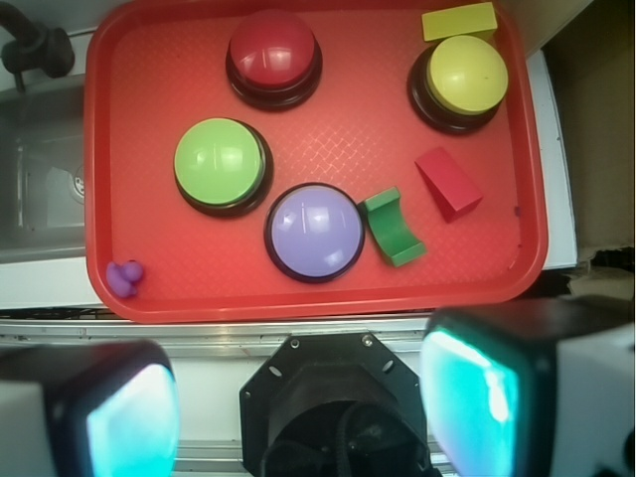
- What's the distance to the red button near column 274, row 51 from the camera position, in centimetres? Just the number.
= 27.3
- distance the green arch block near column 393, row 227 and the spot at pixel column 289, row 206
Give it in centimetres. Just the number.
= 9.5
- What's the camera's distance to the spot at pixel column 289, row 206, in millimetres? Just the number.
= 273
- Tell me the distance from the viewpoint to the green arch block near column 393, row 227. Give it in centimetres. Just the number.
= 29.2
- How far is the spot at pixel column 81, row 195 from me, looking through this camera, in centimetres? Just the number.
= 32.4
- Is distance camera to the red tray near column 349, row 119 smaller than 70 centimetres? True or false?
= true
